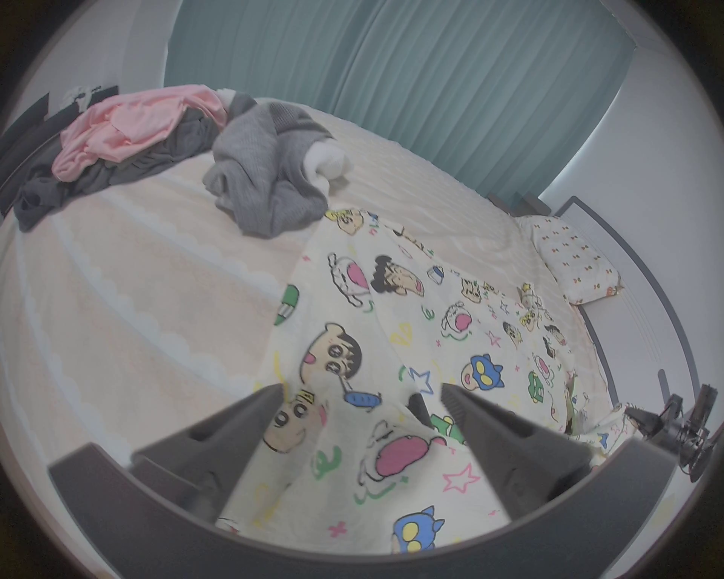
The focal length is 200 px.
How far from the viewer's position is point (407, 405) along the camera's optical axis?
0.117 meters

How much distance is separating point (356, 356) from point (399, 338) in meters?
0.046

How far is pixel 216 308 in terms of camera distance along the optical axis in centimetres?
12.2

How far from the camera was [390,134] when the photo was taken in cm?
108.5

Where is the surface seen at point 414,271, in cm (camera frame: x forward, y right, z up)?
(21.6, 6.1, 2.0)

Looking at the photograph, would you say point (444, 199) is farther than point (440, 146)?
No

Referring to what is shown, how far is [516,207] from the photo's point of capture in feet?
4.188

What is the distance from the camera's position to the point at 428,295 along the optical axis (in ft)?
0.681

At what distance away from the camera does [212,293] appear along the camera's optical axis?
126 mm

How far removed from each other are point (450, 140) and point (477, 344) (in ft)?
4.732

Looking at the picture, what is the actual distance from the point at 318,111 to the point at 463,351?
1237 mm

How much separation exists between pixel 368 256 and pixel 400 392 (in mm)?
133

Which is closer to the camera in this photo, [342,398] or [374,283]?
[342,398]

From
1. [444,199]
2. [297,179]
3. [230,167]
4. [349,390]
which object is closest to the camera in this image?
[349,390]

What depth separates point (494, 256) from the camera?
395 millimetres

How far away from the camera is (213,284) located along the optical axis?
131 millimetres

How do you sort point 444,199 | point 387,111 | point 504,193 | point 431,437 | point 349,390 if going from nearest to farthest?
point 431,437
point 349,390
point 444,199
point 387,111
point 504,193

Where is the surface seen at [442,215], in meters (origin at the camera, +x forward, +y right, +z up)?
(0.413, 0.188, 0.169)

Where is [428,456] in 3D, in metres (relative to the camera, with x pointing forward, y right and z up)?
(0.086, 0.038, -0.094)

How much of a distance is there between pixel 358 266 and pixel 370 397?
0.116m

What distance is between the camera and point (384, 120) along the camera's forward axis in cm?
101.5

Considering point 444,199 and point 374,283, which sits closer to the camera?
point 374,283

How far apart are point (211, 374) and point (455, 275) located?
290 mm
